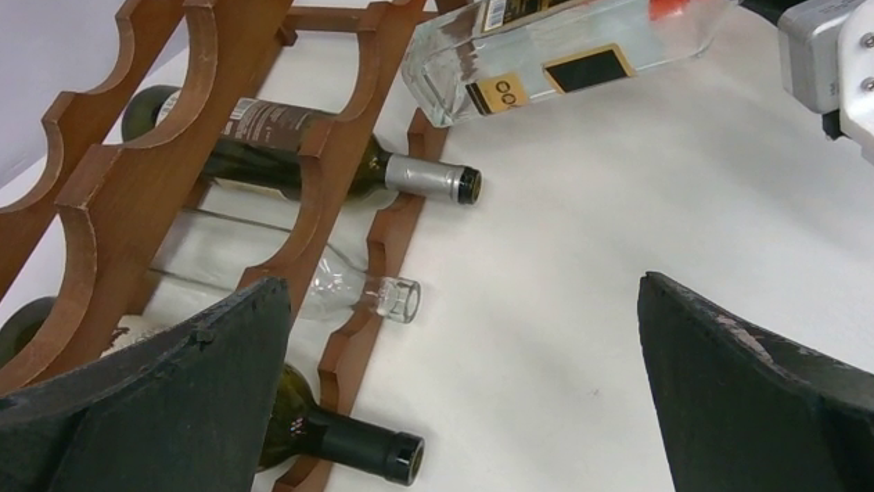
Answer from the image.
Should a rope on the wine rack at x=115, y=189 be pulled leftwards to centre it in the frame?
No.
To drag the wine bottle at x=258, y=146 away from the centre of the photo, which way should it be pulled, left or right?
Left.
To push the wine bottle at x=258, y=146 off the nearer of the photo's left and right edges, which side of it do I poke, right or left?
Right.
